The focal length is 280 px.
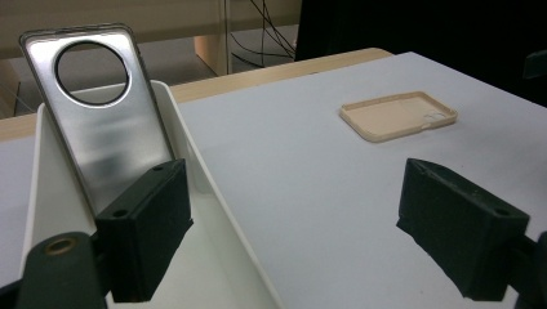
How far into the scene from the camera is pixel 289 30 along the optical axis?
1.96 meters

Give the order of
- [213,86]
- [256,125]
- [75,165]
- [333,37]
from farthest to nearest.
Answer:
[333,37]
[213,86]
[256,125]
[75,165]

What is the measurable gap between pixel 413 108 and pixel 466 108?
93 millimetres

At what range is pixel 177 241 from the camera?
86mm

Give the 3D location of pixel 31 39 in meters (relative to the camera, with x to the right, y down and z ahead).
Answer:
(-0.181, -0.087, 0.208)

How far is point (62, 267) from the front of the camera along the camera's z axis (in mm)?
54

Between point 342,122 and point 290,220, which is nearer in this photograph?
point 290,220

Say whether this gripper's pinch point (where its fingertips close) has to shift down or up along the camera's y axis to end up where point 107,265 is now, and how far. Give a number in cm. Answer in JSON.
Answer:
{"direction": "down", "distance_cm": 1.9}

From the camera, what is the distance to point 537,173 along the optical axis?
341 millimetres

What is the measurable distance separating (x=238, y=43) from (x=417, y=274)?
2315mm

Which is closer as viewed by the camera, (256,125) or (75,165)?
(75,165)

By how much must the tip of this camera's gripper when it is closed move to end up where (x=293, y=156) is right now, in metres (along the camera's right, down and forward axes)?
(0.015, -0.006, 0.223)

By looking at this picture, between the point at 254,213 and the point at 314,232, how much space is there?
5.9 cm

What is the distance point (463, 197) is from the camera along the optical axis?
2.82 inches

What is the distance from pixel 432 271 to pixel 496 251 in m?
0.20

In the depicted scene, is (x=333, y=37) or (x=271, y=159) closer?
(x=271, y=159)

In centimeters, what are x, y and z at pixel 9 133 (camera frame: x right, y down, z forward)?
(-35.5, -2.9, 37.5)

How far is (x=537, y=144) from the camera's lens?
15.07 inches

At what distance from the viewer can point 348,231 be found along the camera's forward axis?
0.26m

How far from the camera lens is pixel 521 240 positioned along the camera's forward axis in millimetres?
64

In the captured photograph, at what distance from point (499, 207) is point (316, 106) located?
372mm

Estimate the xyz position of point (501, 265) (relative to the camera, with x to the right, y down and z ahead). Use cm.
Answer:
(5.5, 2.7, 6.7)

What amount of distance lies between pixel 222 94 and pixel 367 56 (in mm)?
390

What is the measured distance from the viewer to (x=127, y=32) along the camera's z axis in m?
0.24

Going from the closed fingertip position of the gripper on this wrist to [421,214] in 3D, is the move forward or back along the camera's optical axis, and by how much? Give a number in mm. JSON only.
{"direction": "back", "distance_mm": 25}

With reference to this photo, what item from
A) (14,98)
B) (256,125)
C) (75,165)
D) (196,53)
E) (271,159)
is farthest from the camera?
(196,53)

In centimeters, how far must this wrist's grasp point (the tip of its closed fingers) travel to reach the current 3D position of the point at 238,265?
8.7
